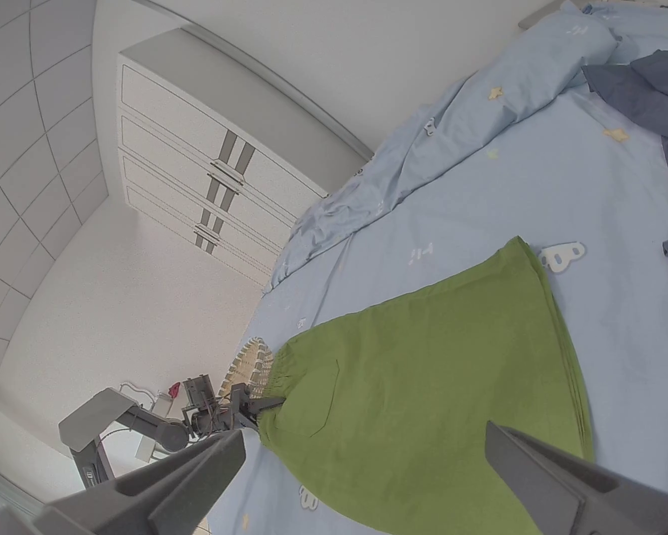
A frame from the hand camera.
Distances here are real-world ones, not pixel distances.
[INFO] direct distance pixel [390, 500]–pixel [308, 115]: 1.87 metres
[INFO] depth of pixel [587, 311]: 0.15 metres
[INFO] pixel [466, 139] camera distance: 0.47 metres
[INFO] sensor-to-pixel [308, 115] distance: 1.59 metres
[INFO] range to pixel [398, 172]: 0.62 metres
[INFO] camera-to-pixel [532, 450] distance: 0.05 metres
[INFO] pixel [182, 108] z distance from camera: 1.24 metres
